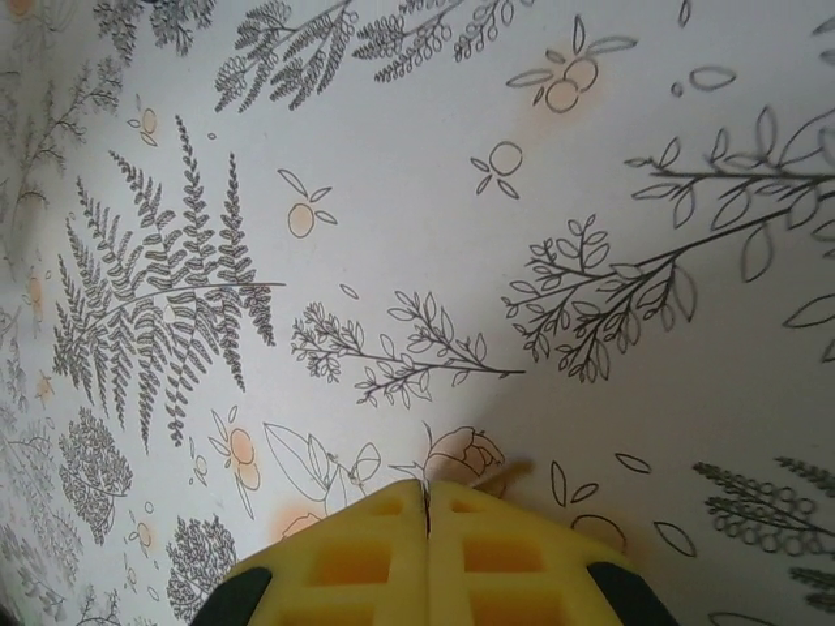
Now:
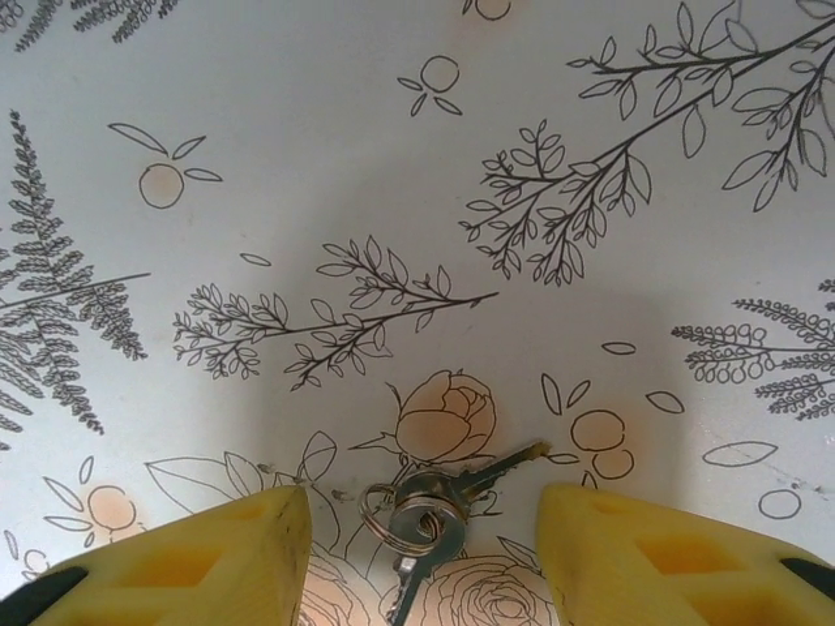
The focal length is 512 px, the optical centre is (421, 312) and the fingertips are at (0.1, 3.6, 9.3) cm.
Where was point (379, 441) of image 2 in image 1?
[410, 468]
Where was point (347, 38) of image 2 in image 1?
[437, 120]
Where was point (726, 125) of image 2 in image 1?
[800, 253]
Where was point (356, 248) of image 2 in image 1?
[418, 300]
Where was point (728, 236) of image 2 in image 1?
[782, 381]
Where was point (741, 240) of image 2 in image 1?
[798, 390]
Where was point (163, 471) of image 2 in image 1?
[272, 433]
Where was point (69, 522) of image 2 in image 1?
[220, 446]
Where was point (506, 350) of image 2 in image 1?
[524, 427]
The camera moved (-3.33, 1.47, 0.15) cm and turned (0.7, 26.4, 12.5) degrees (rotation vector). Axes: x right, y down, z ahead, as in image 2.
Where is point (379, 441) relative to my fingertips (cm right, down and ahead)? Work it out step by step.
In image 1: (410, 468)
Lens distortion: small
Corrected for the turn = (410, 468) rotated by (-0.7, -26.4, -12.5) degrees = (196, 519)
Parallax in x = 196 - 379 = -183 px
Pixels from centre = 196 - 421 = -225 px
Depth = (focal length * move right - pixels from centre * move ahead) / parallax = (512 * (-3.33) - (-225) * 0.15) / (-183) = (-1704.96 - (-33.75)) / (-183) = -1671.21 / (-183) = 9.1 cm
Right of the camera = (x - centre x) * depth / focal length = (379 - 421) * 9.1 / 512 = -0.7 cm
Down from the camera = (y - centre y) * depth / focal length = (441 - 312) * 9.1 / 512 = 2.3 cm
From the fingertips = (right, down, depth) - fingertips = (-0.7, 2.3, 9.1) - (0.1, 3.6, 9.3) = (-0.8, -1.3, -0.2) cm
Between the fingers? maybe
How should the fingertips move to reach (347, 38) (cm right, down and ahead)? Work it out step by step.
In image 1: (437, 120)
Lens distortion: small
Corrected for the turn = (437, 120) rotated by (-0.7, -26.4, -12.5) degrees = (140, 134)
Parallax in x = 140 - 347 = -207 px
Pixels from centre = 140 - 421 = -281 px
Depth = (focal length * move right - pixels from centre * move ahead) / parallax = (512 * (-3.33) - (-281) * 0.15) / (-207) = (-1704.96 - (-42.15)) / (-207) = -1662.81 / (-207) = 8.0 cm
Right of the camera = (x - centre x) * depth / focal length = (347 - 421) * 8.0 / 512 = -1.2 cm
Down from the camera = (y - centre y) * depth / focal length = (38 - 312) * 8.0 / 512 = -4.3 cm
From the fingertips = (right, down, depth) - fingertips = (-1.2, -4.3, 8.0) - (0.1, 3.6, 9.3) = (-1.3, -7.9, -1.3) cm
Between the fingers? no
